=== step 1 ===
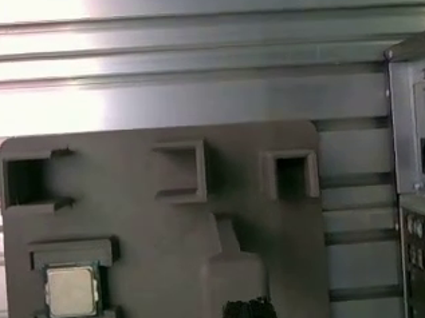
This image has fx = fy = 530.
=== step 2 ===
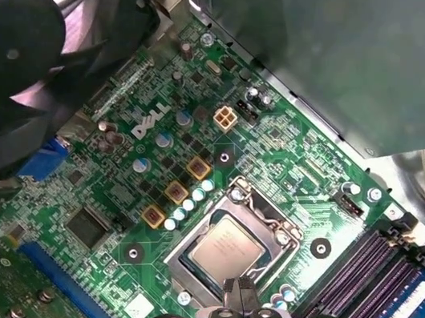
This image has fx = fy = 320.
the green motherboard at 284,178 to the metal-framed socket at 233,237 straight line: 4.5 centimetres
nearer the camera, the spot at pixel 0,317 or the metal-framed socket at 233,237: the spot at pixel 0,317
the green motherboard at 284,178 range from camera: 18.2 centimetres
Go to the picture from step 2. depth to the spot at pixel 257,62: 19.8 centimetres
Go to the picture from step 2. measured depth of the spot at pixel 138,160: 17.8 centimetres
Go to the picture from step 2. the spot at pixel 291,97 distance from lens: 19.5 centimetres
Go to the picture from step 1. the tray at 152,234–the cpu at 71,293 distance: 6.4 centimetres
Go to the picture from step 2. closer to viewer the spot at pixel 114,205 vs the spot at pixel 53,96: the spot at pixel 53,96
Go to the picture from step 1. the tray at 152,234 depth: 36.8 centimetres
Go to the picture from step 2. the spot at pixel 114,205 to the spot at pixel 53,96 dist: 7.4 centimetres
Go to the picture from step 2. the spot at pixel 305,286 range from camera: 17.6 centimetres
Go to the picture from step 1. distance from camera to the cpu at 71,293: 35.5 centimetres
